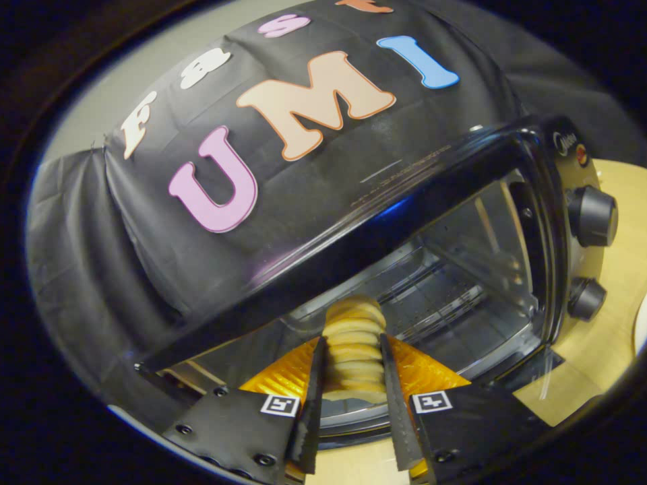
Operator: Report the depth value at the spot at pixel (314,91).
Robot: Its depth is about 43.5 cm.
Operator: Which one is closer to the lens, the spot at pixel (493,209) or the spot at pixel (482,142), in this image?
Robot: the spot at pixel (482,142)
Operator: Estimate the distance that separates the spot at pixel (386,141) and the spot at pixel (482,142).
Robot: Looks like 49.2 cm.
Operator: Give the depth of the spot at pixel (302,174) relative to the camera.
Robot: Maybe 52.6 cm.
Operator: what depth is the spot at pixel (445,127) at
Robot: 44.2 cm.
